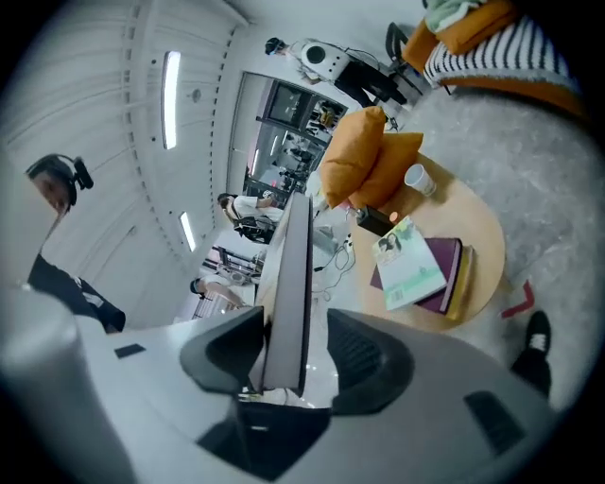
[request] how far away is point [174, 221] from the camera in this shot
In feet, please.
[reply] 8.2 feet
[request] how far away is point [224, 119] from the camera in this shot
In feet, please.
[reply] 7.6 feet
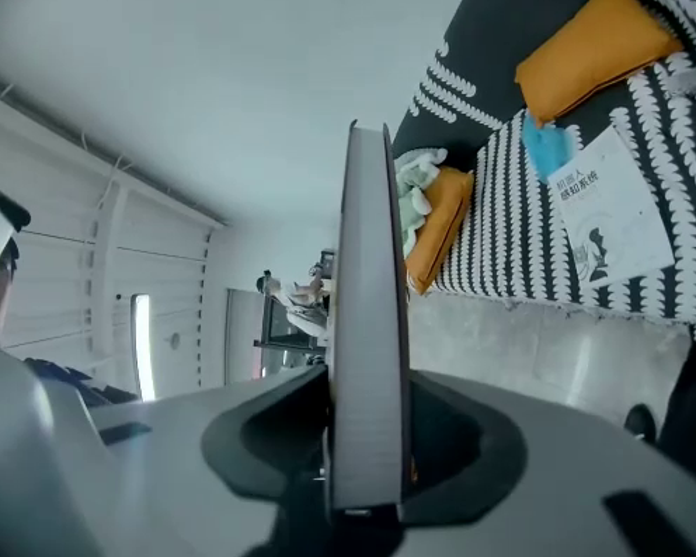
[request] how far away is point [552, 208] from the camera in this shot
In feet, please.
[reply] 1.1 feet
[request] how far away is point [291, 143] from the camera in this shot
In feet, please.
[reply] 3.5 feet
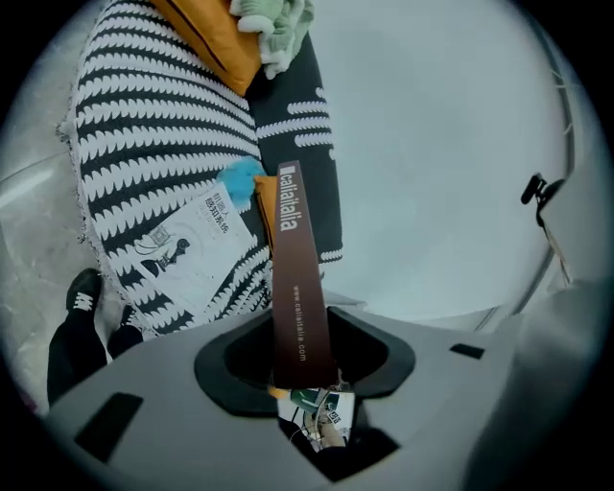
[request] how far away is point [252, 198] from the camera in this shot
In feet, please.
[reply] 1.5 feet
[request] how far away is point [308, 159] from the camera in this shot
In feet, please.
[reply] 1.8 feet
